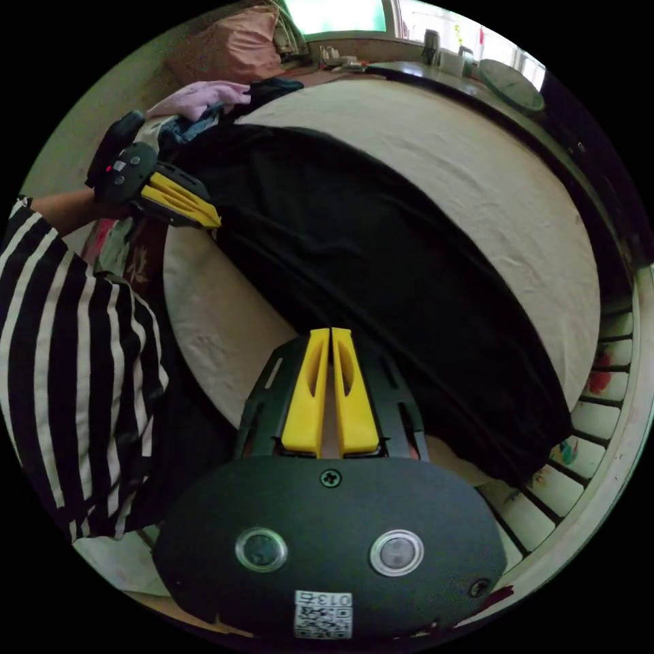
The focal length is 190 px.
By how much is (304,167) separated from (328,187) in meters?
0.07

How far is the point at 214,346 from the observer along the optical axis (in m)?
0.25

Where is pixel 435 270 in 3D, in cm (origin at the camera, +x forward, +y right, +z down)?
(21.3, 13.7, -7.9)

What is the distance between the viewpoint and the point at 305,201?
9.63 inches

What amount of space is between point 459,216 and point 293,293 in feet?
0.88

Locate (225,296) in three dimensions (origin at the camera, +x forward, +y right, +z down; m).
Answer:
(0.253, -0.151, -0.053)

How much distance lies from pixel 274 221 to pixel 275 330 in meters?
0.16

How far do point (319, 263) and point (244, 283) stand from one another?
112 millimetres

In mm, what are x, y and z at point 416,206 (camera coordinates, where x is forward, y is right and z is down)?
(221, 126, -179)

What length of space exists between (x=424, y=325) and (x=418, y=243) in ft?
0.35

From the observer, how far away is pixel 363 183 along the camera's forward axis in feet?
0.77

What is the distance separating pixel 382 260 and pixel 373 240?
31mm

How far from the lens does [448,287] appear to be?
21.0cm

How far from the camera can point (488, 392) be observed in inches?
7.30

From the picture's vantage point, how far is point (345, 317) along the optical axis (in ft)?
0.73

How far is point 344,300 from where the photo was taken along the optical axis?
0.23 meters

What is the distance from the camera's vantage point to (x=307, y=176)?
0.822ft

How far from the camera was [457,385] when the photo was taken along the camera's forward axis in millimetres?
198
